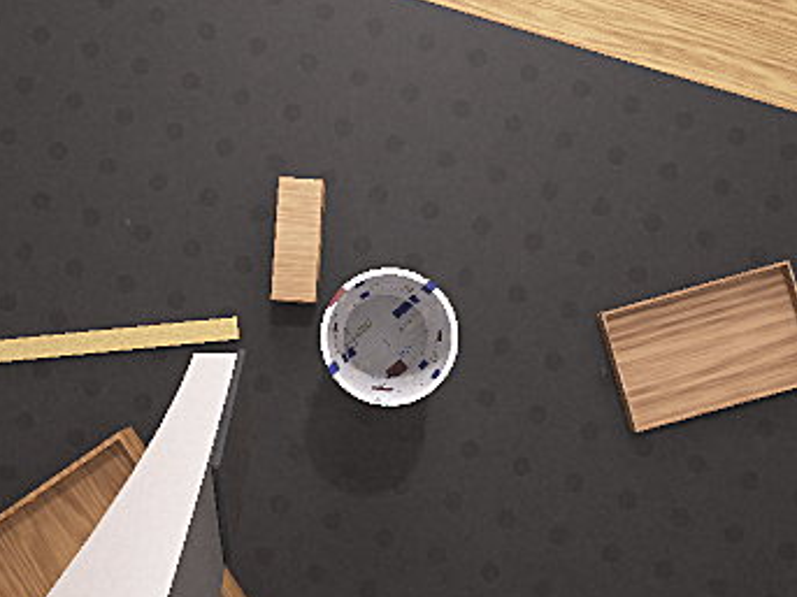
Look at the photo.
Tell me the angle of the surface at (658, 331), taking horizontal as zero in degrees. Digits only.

0

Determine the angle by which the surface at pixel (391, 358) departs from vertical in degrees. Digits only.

90

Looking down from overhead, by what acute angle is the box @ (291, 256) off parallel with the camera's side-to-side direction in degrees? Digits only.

87

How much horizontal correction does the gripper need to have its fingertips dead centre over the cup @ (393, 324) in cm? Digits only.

1.6

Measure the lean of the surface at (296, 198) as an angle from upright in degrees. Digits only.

90

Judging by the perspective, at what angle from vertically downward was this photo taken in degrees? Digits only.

4

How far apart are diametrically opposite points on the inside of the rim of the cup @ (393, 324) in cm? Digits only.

7.0

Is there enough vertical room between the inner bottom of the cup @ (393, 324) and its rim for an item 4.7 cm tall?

yes

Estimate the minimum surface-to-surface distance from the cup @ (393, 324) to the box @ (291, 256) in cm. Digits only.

1.8

